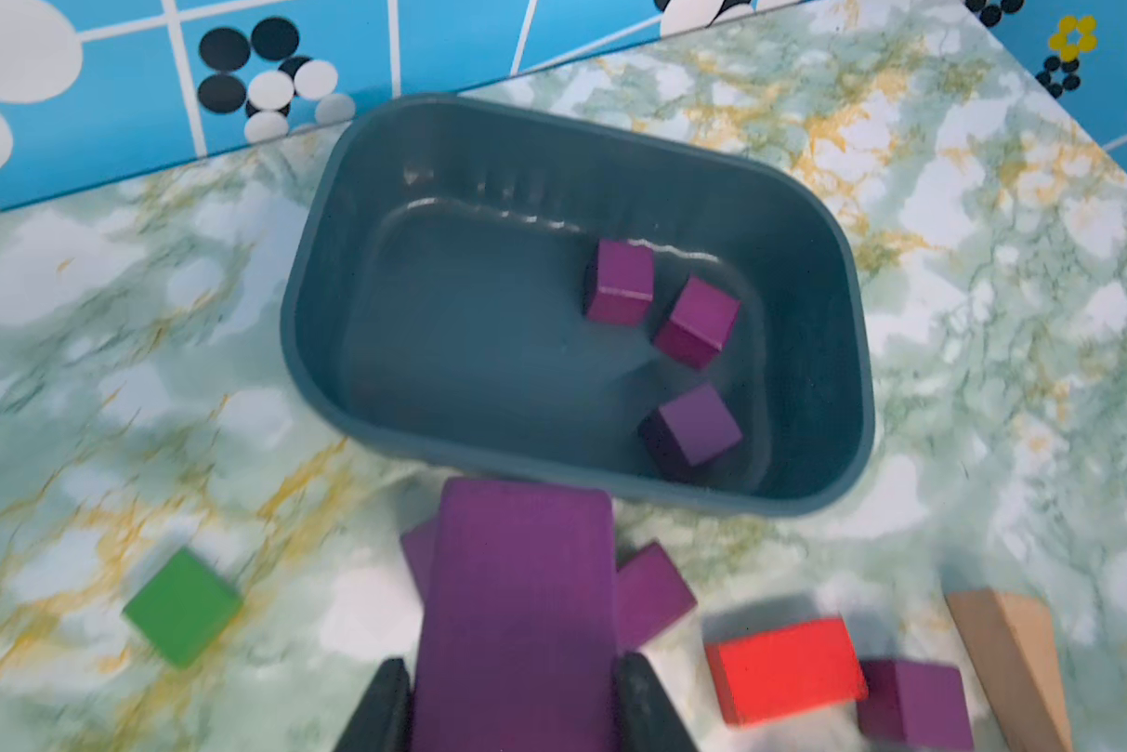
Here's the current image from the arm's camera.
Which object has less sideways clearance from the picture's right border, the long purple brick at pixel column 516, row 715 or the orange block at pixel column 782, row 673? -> The orange block
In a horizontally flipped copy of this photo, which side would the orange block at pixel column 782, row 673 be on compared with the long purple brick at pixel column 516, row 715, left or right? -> Left
